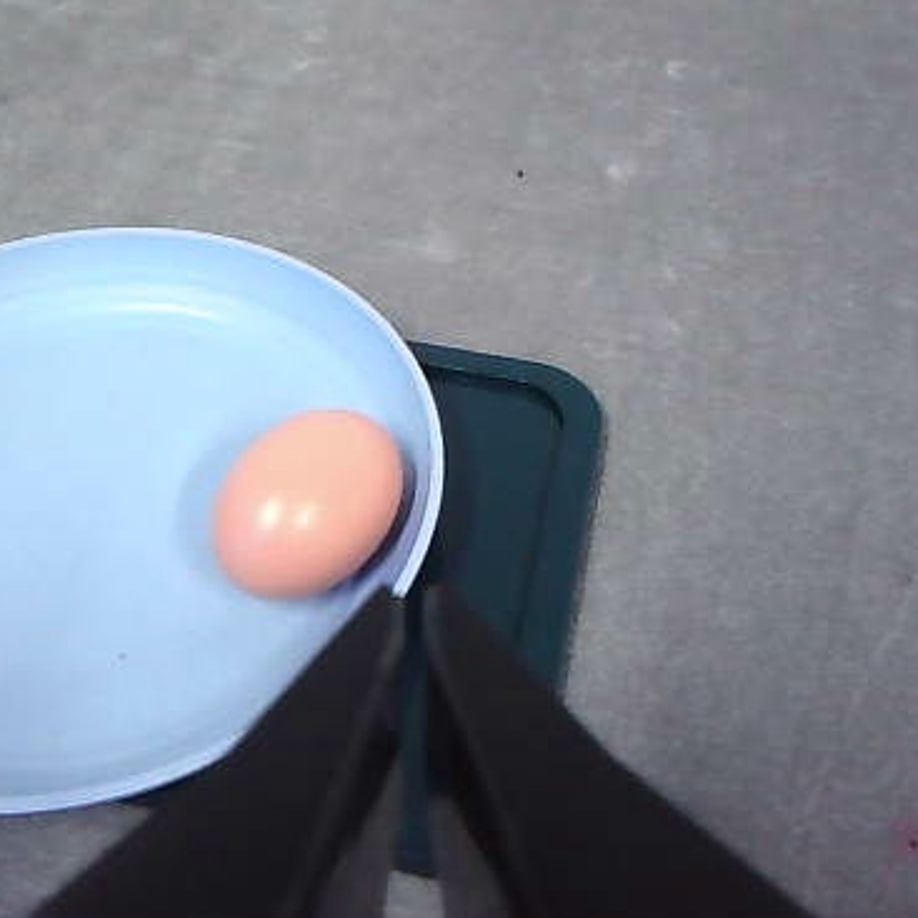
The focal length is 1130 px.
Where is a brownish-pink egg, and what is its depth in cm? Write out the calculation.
Location: (306, 501)
Edge pixels: (232, 577), (381, 429)
Apparent span = √((381 − 232)² + (577 − 429)²) = 210 px
Actual span ≈ 5.5 cm
Distance = focal length × actual span ÷ apparent span = 1130 × 5.5 ÷ 210 = 29.6 cm
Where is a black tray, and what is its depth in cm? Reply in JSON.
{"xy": [524, 423], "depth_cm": 35.7}
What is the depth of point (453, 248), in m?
0.424
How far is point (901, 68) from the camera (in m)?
0.515
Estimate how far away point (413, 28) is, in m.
0.540
